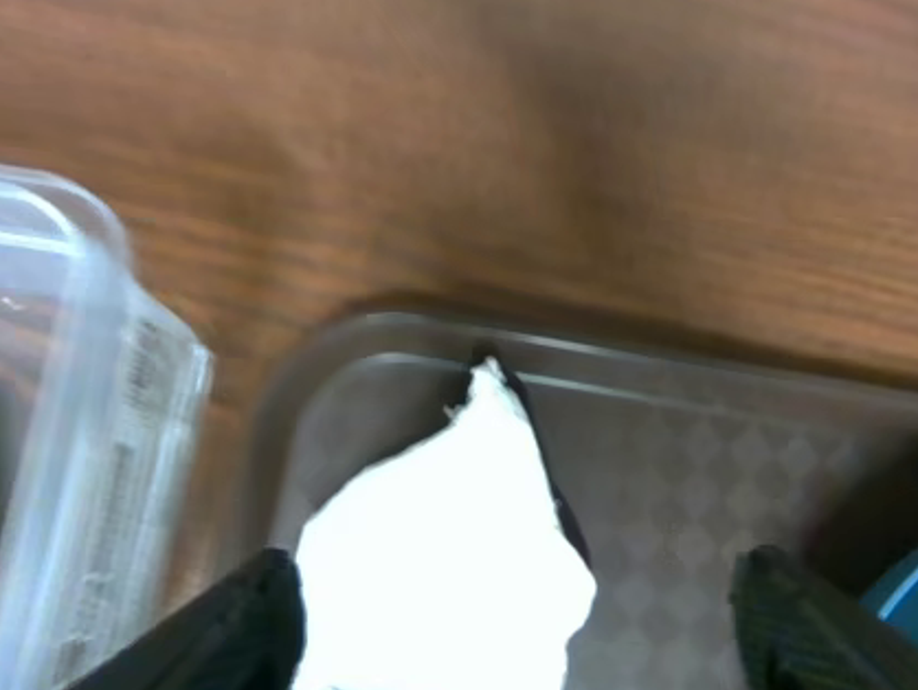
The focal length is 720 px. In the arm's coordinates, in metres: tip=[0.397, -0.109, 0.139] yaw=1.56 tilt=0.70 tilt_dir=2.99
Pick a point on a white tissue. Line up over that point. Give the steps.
White tissue: at (446, 574)
Spot straight below the gripper: (463, 541)
Gap right in the picture ~ -0.005 m
Gap up in the picture ~ -0.009 m
Picture right, in the arm's axes = (cos(yaw), sin(yaw)) = (cos(1.56), sin(1.56)) = (0.011, 1.000)
Picture up, in the arm's axes = (-sin(yaw), cos(yaw)) = (-1.000, 0.011)
Move = gap right * picture right + gap up * picture up = -0.005 * (0.011, 1.000) + (-0.009) * (-1.000, 0.011) = (0.009, -0.005) m
Goal = tip + move = (0.397, -0.109) + (0.009, -0.005) = (0.406, -0.114) m
Length of the move = sqrt(0.009**2 + (-0.005)**2) = 0.010 m
Lined up already (within 0.02 m)? 0.010 < 0.02, so yes
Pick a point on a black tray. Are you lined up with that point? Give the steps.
Black tray: at (719, 455)
Spot straight below the gripper: (463, 541)
Gap right in the picture ~ 0.089 m
Gap up in the picture ~ 0.027 m
Picture right, in the arm's axes = (cos(yaw), sin(yaw)) = (cos(1.56), sin(1.56)) = (0.011, 1.000)
Picture up, in the arm's axes = (-sin(yaw), cos(yaw)) = (-1.000, 0.011)
Move = gap right * picture right + gap up * picture up = 0.089 * (0.011, 1.000) + 0.027 * (-1.000, 0.011) = (-0.026, 0.089) m
Goal = tip + move = (0.397, -0.109) + (-0.026, 0.089) = (0.371, -0.020) m
Length of the move = sqrt((-0.026)**2 + 0.089**2) = 0.093 m
Lined up (within 0.02 m)? 0.093 >= 0.02, so no
